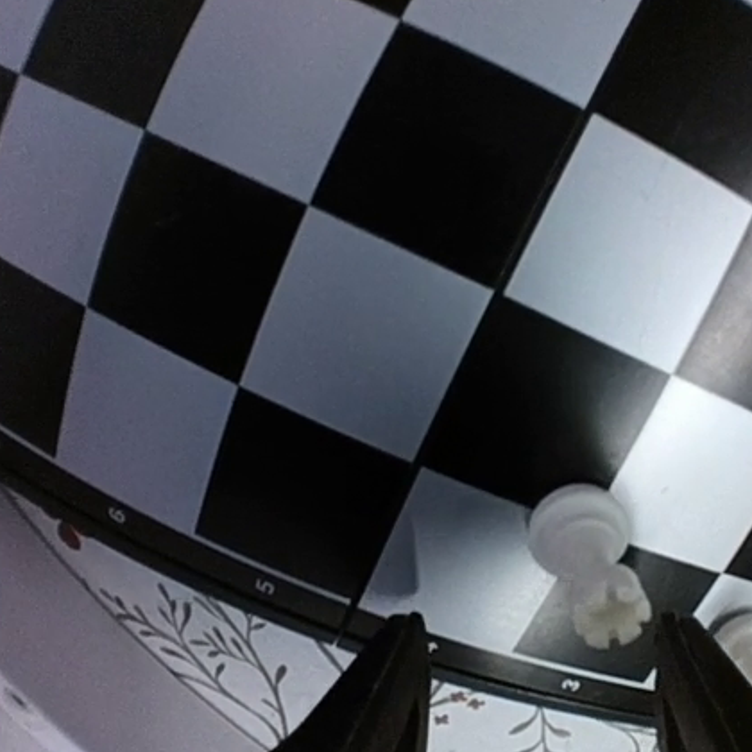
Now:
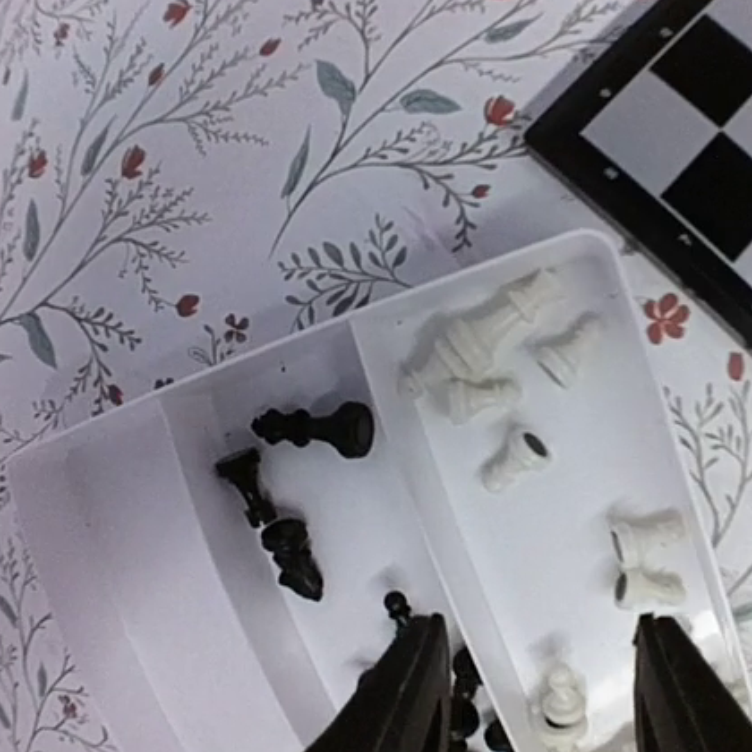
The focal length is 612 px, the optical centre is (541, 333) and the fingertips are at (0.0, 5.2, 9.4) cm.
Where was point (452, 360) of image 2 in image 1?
out of view
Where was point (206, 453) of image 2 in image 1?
out of view
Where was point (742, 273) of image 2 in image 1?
[70, 469]
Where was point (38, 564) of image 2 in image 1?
out of view
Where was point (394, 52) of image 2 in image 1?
out of view
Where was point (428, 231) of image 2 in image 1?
out of view
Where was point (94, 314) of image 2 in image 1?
out of view
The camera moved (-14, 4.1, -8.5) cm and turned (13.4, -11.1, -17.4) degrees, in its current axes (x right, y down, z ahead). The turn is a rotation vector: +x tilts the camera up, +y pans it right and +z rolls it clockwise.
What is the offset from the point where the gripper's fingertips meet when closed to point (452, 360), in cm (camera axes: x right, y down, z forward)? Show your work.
Match in image 1: out of view, so can't triangulate
Depth: about 20.6 cm
Right of the camera = (x - centre x) * depth / focal length = (452 - 541) * 20.6 / 612 = -3.0 cm
Down from the camera = (y - centre y) * depth / focal length = (360 - 333) * 20.6 / 612 = 0.9 cm
From the fingertips = (right, down, depth) - fingertips = (-3.0, 0.9, 20.6) - (0.0, 5.2, 9.4) = (-3.0, -4.3, 11.2) cm
Between the fingers? no
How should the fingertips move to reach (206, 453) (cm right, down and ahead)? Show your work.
Match in image 1: out of view, so can't triangulate
Depth: about 20.7 cm
Right of the camera: about -12.8 cm
Down from the camera: about 4.6 cm
From the fingertips = (right, down, depth) - fingertips = (-12.8, 4.6, 20.7) - (0.0, 5.2, 9.4) = (-12.8, -0.6, 11.3) cm
Between the fingers? no
